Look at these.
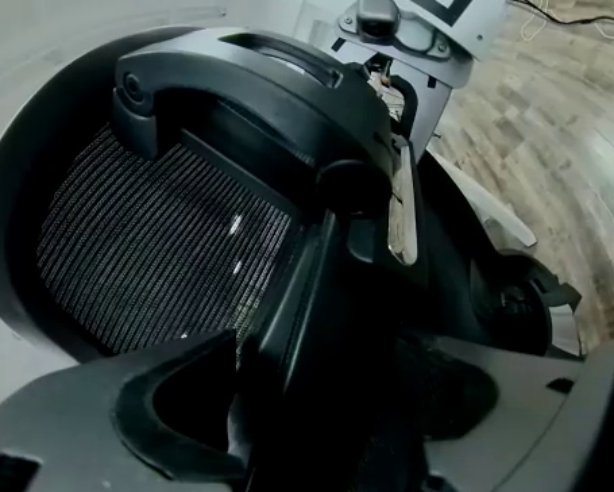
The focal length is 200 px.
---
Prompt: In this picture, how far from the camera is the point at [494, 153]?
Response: Looks like 118.5 centimetres.

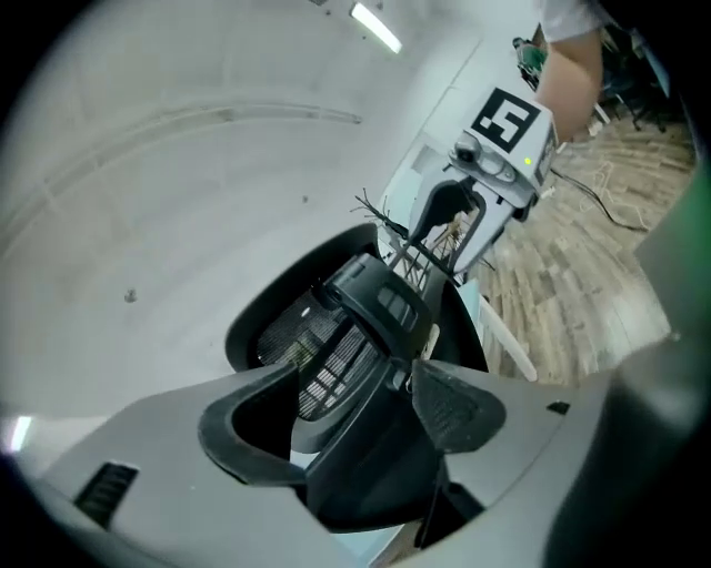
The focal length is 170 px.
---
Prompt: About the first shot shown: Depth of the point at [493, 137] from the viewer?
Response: Close to 120.7 centimetres.

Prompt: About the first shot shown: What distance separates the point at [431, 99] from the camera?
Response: 11.9 centimetres or so.

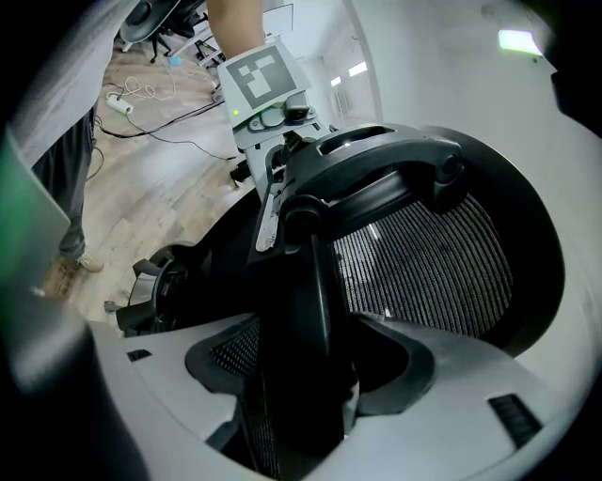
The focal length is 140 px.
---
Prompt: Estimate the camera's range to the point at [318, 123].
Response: Its depth is about 15.4 centimetres.

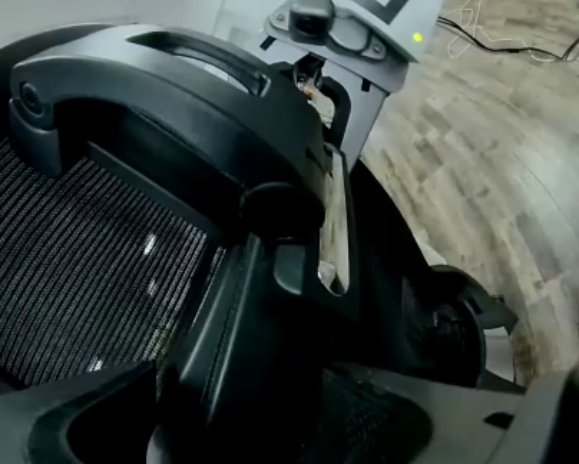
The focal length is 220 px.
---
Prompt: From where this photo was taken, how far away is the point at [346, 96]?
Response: It's about 15.9 centimetres away.

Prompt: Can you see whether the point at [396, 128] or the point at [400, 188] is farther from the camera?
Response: The point at [396, 128] is further away.

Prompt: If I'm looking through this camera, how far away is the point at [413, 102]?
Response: Its depth is about 204.0 centimetres.

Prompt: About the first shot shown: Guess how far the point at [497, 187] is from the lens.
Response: It's roughly 112.8 centimetres from the lens.

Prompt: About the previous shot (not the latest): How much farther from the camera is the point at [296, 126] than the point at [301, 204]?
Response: It's 6.1 centimetres deeper.

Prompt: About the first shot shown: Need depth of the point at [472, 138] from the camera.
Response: About 145.2 centimetres.

